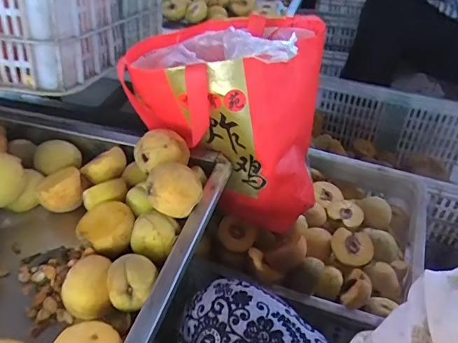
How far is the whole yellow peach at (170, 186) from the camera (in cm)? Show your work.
Endpoints: (146, 190), (203, 190)
Real size ≈ 7.3 cm
Size in the image = 203 - 146 = 57 px
Focal length ≈ 410 px
Depth = focal length × real size / size in the image = 410 × 7.3 / 57 = 52.5 cm
